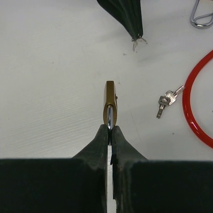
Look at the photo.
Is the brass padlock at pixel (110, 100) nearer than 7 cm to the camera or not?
no

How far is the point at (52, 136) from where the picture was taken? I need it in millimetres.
302 mm

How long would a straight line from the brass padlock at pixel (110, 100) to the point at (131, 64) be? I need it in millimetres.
195 mm

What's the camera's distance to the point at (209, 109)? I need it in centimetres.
29.0 cm

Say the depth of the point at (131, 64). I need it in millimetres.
330 mm

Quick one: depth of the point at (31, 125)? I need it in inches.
12.3 in

